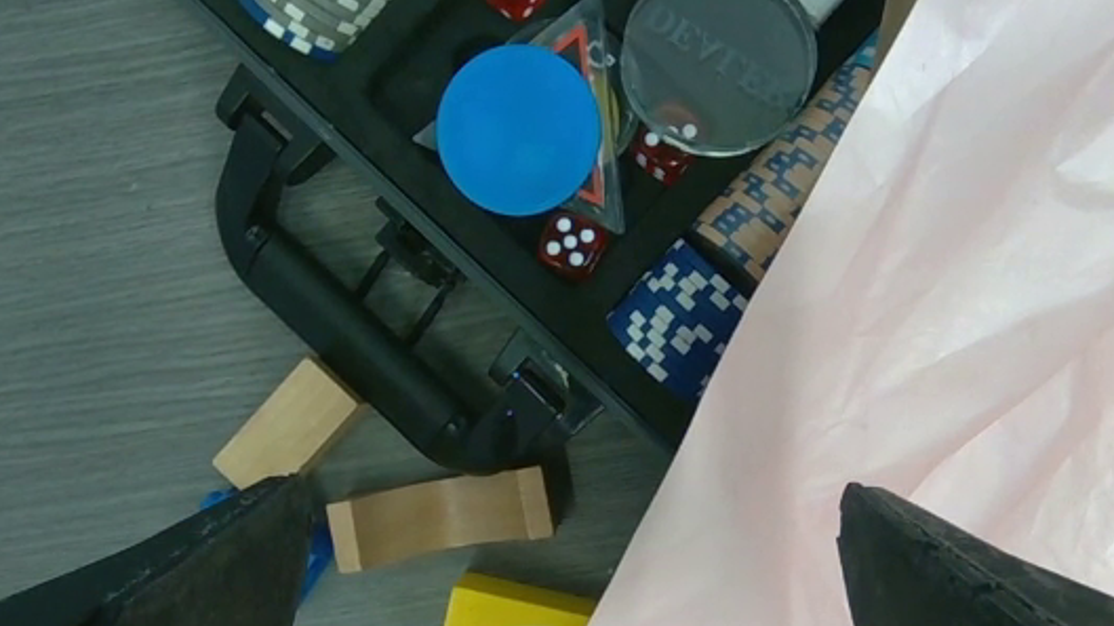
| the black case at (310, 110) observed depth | 0.28m. |
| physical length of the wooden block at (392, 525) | 0.08m. |
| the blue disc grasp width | 0.05m. |
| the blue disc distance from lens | 0.27m. |
